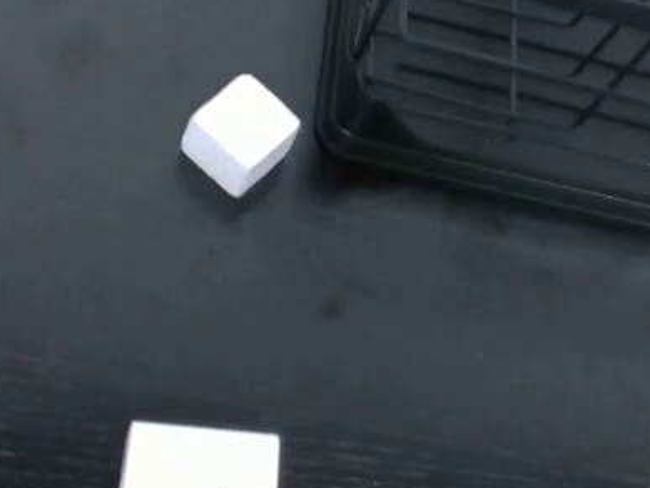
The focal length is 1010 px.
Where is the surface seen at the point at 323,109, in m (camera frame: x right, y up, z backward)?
(-0.001, 0.062, -0.465)

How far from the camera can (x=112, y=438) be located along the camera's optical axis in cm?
38.1

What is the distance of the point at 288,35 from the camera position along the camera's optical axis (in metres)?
0.487

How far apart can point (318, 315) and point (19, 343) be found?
0.118 metres

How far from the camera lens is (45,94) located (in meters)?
0.439

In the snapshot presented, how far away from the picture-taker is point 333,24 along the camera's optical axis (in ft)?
1.585

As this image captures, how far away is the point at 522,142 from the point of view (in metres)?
0.478

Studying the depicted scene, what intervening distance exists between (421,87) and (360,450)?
17.9 cm

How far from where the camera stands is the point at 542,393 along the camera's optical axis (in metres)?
0.434

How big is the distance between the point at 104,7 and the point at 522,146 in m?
0.203

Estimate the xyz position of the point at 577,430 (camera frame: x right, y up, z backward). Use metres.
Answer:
(0.108, -0.080, -0.431)

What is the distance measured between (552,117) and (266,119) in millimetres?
154

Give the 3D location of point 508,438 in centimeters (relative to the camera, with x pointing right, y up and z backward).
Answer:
(7.7, -8.2, -42.1)

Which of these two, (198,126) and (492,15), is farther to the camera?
(492,15)

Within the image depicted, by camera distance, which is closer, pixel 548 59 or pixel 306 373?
pixel 306 373

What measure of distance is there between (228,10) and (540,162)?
165mm

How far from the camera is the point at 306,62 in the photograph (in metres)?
0.483

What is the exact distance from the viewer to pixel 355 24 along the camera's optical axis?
0.459 meters

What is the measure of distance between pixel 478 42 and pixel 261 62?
0.376ft

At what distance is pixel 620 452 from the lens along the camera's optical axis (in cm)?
43.1
